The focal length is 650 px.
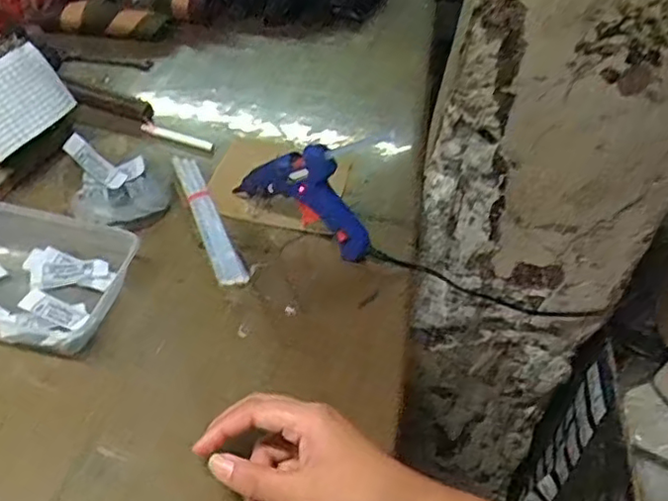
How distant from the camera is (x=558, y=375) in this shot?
728mm

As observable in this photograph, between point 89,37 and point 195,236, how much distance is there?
0.474m

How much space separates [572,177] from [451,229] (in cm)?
14.4

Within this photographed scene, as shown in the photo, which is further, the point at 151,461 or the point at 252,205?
the point at 252,205

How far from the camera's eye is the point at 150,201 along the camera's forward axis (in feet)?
1.954

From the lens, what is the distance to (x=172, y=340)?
1.640 ft

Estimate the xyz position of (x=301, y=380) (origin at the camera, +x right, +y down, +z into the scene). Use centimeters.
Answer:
(-2.5, 10.1, 50.1)

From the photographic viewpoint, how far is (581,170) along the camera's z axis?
1.846ft

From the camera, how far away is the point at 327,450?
0.369 m

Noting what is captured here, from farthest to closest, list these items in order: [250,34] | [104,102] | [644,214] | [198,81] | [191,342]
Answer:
[250,34] > [198,81] > [104,102] > [644,214] > [191,342]

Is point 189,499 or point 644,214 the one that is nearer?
point 189,499

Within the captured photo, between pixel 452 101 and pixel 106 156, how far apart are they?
0.334 m

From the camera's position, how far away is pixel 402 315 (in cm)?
56.0

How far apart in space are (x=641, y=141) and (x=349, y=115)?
15.21 inches

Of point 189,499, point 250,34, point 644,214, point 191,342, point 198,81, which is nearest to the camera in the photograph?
point 189,499

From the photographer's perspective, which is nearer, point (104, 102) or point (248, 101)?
point (104, 102)

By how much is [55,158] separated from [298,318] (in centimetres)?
27.5

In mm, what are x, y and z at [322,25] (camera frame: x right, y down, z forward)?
(-20, -372, 1074)

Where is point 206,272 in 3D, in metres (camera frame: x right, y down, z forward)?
(-0.109, 0.019, 0.551)

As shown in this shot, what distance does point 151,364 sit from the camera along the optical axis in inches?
18.86

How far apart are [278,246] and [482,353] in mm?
279

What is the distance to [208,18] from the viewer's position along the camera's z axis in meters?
0.952

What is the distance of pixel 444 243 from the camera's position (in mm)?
696
